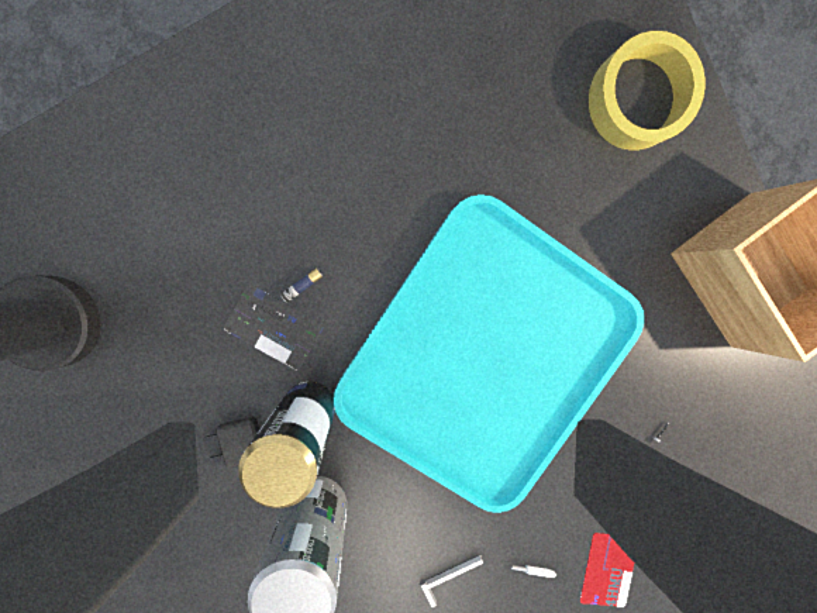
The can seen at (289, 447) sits 24.6cm from the camera.
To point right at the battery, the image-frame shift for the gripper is up.
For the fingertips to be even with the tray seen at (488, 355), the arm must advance 28.5cm.
